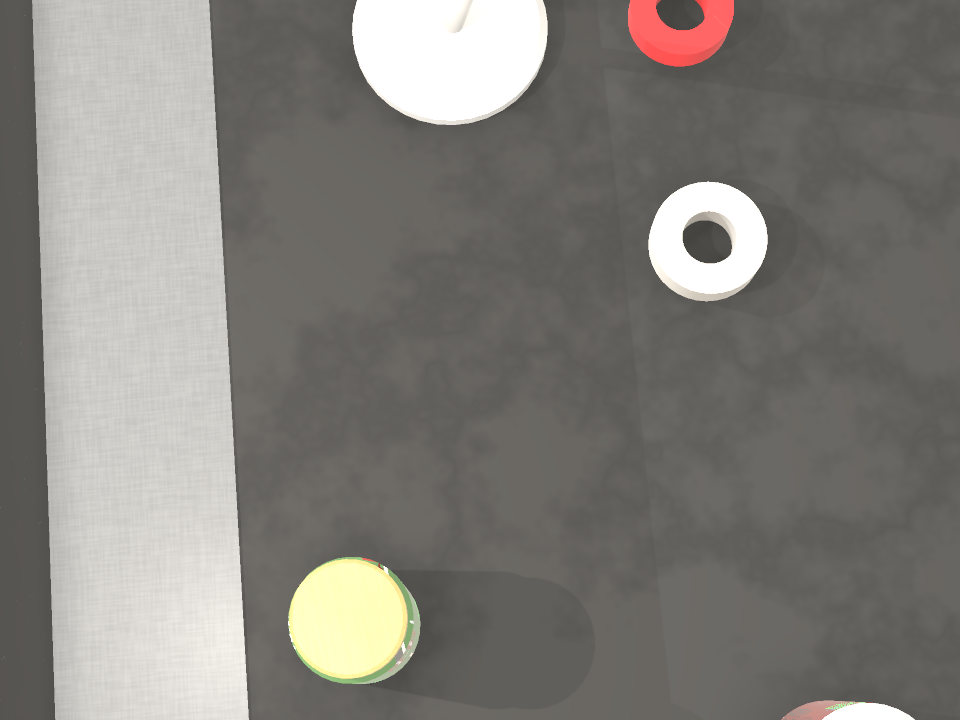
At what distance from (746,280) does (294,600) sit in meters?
0.327

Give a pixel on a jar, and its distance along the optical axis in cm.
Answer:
[353, 621], 81.3 cm

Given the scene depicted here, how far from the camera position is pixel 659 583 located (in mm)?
928

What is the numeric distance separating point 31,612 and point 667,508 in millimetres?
896

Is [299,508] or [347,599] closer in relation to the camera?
[347,599]

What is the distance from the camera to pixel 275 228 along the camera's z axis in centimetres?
97.0

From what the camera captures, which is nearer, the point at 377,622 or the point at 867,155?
the point at 377,622

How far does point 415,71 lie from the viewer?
3.185 feet

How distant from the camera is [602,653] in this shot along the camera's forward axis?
0.920 m

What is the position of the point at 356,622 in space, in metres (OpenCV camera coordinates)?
(-0.062, 0.132, 0.813)

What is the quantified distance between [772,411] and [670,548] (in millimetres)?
101

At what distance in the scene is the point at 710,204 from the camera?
0.953 meters

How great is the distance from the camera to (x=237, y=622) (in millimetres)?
1691

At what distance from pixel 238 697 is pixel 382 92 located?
89.1 cm

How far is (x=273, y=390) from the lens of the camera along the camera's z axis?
3.120 feet

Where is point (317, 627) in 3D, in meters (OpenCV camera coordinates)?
(-0.082, 0.135, 0.812)

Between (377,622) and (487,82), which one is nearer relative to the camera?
(377,622)

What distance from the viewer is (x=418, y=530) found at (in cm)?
93.4
